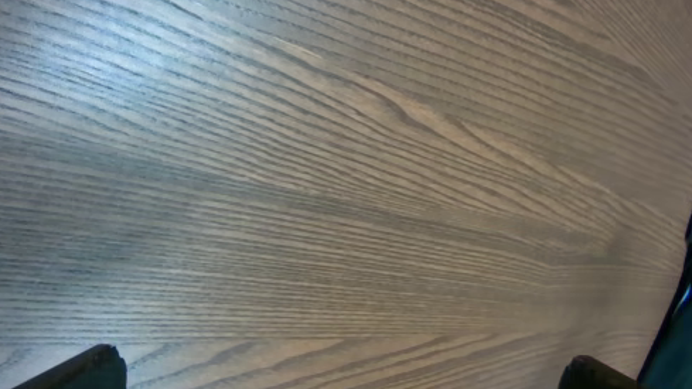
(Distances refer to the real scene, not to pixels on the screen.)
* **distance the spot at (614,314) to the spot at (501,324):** 25.8 centimeters
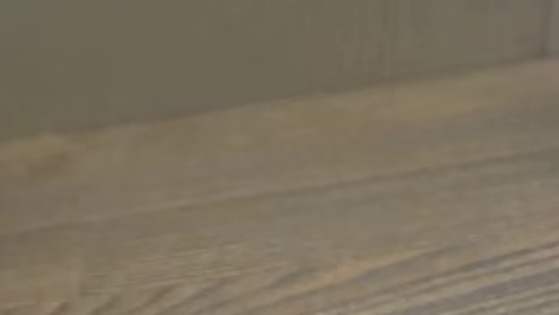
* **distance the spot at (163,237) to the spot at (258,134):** 15.9 centimeters
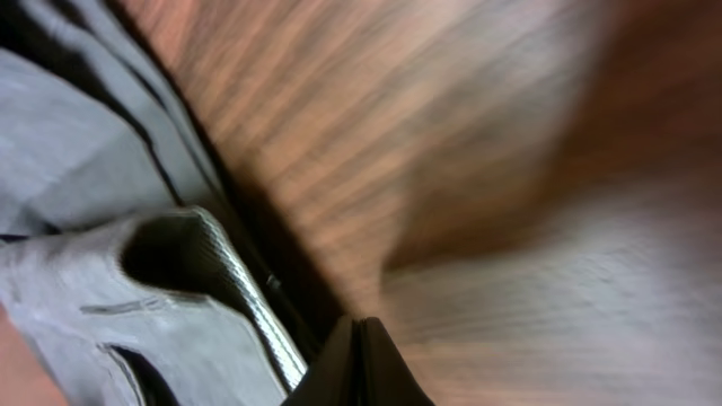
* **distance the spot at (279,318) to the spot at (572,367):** 9.0 centimeters
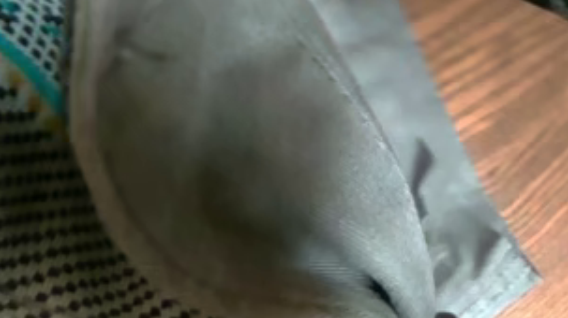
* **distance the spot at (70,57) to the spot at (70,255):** 5.7 centimeters
